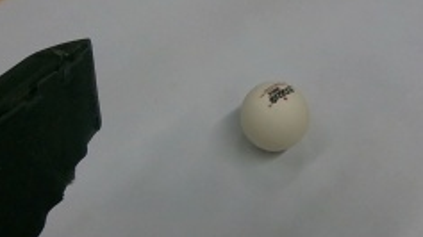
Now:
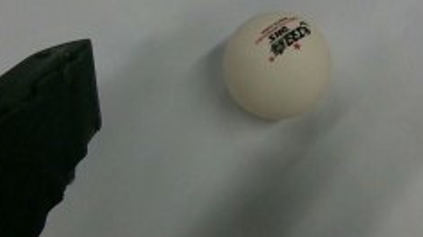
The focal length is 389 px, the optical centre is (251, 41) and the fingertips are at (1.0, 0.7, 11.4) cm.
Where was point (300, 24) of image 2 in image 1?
[288, 86]
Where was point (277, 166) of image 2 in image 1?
[275, 186]
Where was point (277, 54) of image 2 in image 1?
[273, 103]
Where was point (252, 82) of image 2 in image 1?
[258, 121]
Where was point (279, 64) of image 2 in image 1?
[275, 109]
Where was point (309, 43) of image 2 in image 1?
[293, 98]
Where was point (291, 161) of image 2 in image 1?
[286, 182]
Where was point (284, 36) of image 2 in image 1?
[277, 93]
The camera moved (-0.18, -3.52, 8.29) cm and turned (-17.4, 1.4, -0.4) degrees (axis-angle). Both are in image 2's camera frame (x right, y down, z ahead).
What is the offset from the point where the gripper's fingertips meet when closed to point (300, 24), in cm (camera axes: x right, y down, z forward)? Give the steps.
Match in image 1: (288, 86)
Lens distortion: small
Without the rotation = (288, 86) rotated by (17.4, -1.4, 0.4) degrees = (279, -33)
Parallax in y = -33 - 24 = -57 px
Pixels from centre = -33 - 41 = -74 px
Depth = (focal length * move down - pixels from centre * move ahead) / parallax = (389 * (-3.52) - (-74) * 8.29) / (-57) = (-1369.28 - (-613.46)) / (-57) = -755.82 / (-57) = 13.3 cm
Right of the camera = (x - centre x) * depth / focal length = (300 - 251) * 13.3 / 389 = 1.7 cm
Down from the camera = (y - centre y) * depth / focal length = (24 - 41) * 13.3 / 389 = -0.6 cm
From the fingertips = (right, down, depth) - fingertips = (1.7, -0.6, 13.3) - (1.0, 0.7, 11.4) = (0.7, -1.3, 1.9) cm
If I closed now, would that point be between the fingertips? no
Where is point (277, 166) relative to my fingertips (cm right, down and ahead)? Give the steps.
Match in image 1: (275, 186)
Lens distortion: small
Without the rotation = (275, 186) rotated by (17.4, -1.4, 0.4) degrees = (264, 62)
Parallax in y = 62 - 166 = -104 px
Pixels from centre = 62 - 41 = 21 px
Depth = (focal length * move down - pixels from centre * move ahead) / parallax = (389 * (-3.52) - 21 * 8.29) / (-104) = (-1369.28 - 174.09) / (-104) = -1543.37 / (-104) = 14.8 cm
Right of the camera = (x - centre x) * depth / focal length = (277 - 251) * 14.8 / 389 = 1.0 cm
Down from the camera = (y - centre y) * depth / focal length = (166 - 41) * 14.8 / 389 = 4.8 cm
From the fingertips = (right, down, depth) - fingertips = (1.0, 4.8, 14.8) - (1.0, 0.7, 11.4) = (0.0, 4.1, 3.4) cm
If I closed now, would that point be between the fingertips? no
